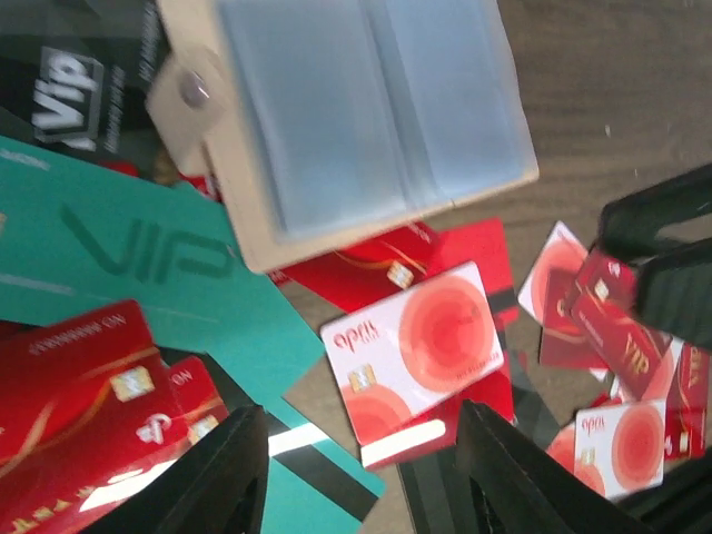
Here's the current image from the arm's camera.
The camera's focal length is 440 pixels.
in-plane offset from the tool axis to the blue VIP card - Left 9 cm, then up 2 cm.
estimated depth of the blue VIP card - 14 cm.
